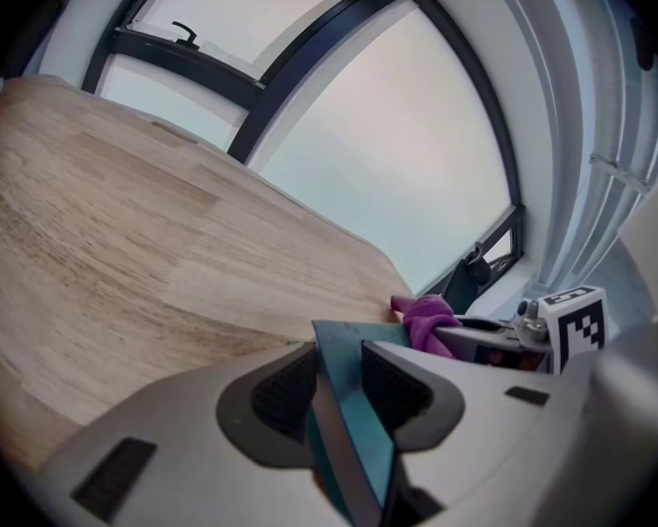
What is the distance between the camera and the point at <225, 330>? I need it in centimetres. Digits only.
9.9
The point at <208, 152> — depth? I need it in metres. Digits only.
0.251
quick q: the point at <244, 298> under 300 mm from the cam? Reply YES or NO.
YES
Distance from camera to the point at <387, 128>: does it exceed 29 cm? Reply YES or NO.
YES
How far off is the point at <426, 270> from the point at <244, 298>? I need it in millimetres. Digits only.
1364
